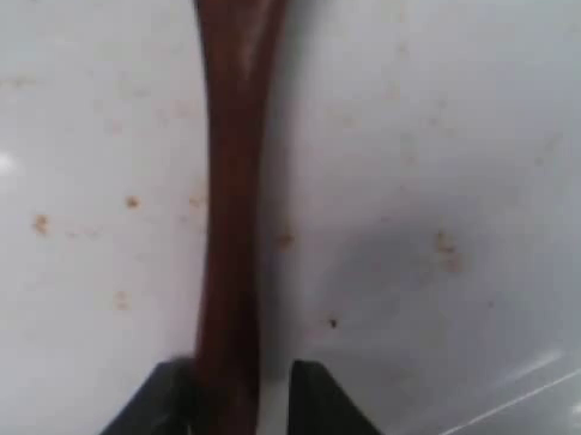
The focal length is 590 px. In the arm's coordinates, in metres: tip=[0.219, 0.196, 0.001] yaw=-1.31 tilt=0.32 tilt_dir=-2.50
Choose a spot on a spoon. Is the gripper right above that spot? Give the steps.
Spoon: at (229, 224)
Spot straight below the gripper: (240, 391)
Error right in the image ≈ -0.002 m
Error up in the image ≈ 0.039 m
Image right, in the arm's axes = (cos(yaw), sin(yaw)) = (cos(-1.31), sin(-1.31)) = (0.258, -0.966)
Image up, in the arm's axes = (-sin(yaw), cos(yaw)) = (0.966, 0.258)
Move = error right × image right + error up × image up = -0.002 × (0.258, -0.966) + 0.039 × (0.966, 0.258) = (0.037, 0.012) m
Target = tip + move = (0.219, 0.196) + (0.037, 0.012) = (0.256, 0.208) m
Distance to move = √(0.037² + 0.012²) = 0.039 m
Lined up (within 0.02 m)? 0.039 ≥ 0.02, so no
